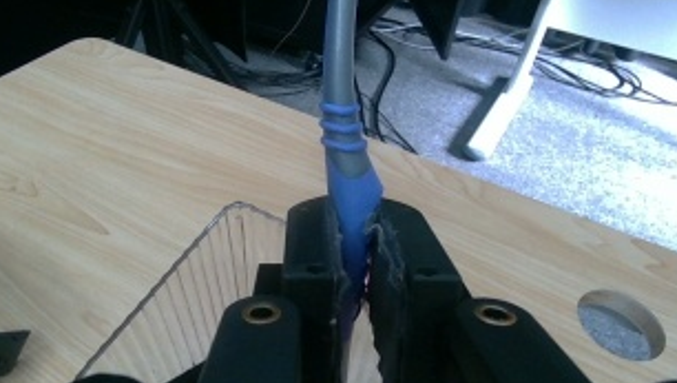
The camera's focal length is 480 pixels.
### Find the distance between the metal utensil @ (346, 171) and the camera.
0.095 m

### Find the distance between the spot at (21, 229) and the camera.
0.313 m

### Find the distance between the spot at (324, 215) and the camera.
0.097 m

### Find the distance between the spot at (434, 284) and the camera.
0.076 m

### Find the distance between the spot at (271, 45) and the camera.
1.737 m

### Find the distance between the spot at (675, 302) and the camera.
0.320 m

